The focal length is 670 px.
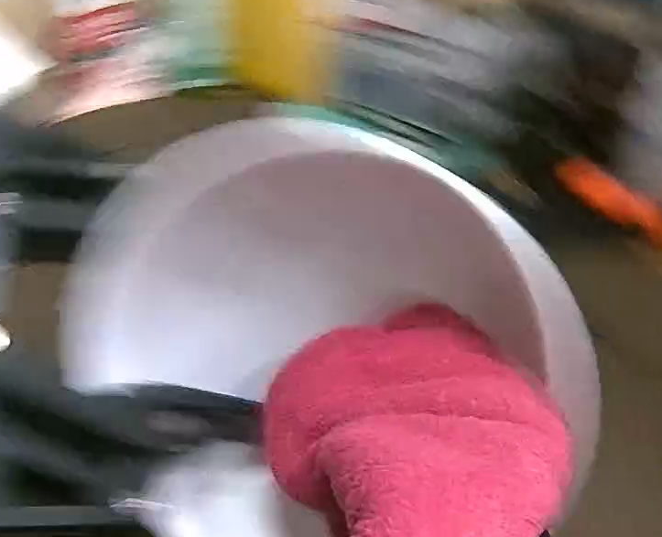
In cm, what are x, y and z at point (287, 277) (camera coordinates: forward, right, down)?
(18.8, -1.2, 0.2)

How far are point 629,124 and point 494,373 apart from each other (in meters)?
0.353

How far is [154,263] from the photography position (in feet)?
0.579

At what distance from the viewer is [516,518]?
10.1 cm

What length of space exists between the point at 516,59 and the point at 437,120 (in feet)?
0.219

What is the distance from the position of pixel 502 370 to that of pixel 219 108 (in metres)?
0.490

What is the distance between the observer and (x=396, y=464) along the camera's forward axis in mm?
110

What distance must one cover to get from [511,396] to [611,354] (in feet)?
0.618

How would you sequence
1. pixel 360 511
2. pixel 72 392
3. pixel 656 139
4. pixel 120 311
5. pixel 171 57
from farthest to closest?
pixel 171 57 > pixel 656 139 > pixel 120 311 > pixel 72 392 > pixel 360 511

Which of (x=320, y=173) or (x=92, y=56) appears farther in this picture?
(x=92, y=56)

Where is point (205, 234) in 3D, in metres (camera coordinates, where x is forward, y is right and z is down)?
(0.179, -0.033, -0.009)

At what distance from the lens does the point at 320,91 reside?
0.547 meters

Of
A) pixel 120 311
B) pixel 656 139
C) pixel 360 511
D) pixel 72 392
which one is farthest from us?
pixel 656 139

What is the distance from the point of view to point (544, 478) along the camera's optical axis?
11.2cm

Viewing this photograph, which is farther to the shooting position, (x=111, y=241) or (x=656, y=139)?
(x=656, y=139)

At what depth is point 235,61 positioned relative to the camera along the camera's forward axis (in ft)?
2.062

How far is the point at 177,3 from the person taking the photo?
0.577 m

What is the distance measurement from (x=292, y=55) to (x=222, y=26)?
0.269 ft

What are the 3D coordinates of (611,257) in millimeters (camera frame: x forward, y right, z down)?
(369, 159, -9)

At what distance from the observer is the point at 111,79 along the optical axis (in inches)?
25.39

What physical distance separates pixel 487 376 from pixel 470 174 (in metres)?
0.334

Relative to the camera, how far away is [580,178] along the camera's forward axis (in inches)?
15.94

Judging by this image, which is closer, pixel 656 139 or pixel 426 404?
pixel 426 404
